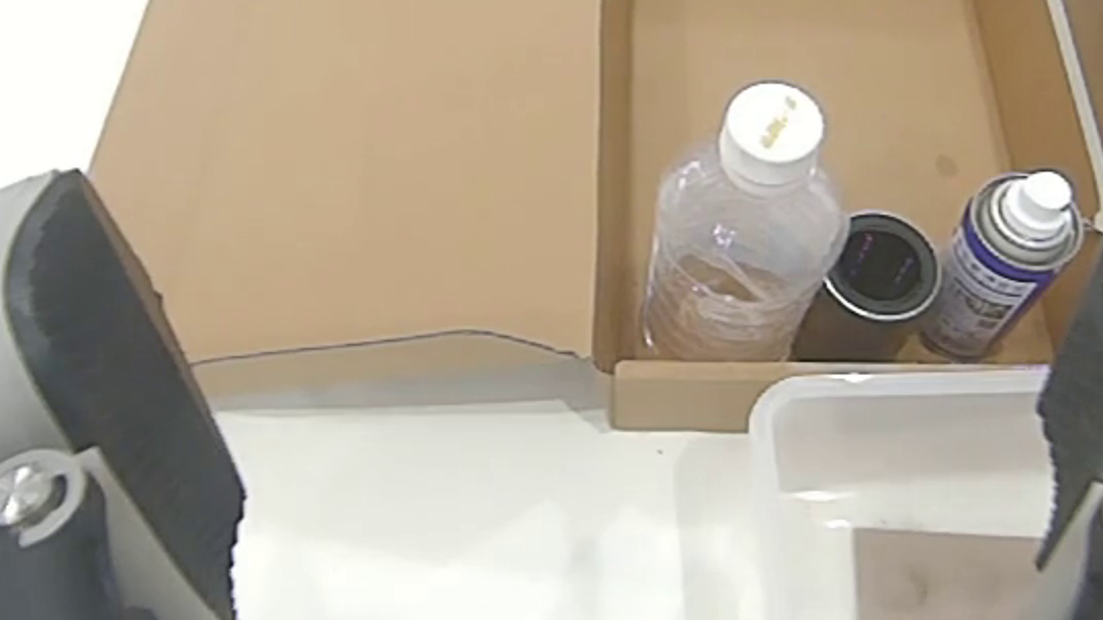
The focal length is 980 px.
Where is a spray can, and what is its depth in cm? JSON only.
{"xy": [1020, 230], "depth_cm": 37.0}
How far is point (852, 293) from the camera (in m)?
0.39
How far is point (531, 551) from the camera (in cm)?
40.5
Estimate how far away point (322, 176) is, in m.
0.47
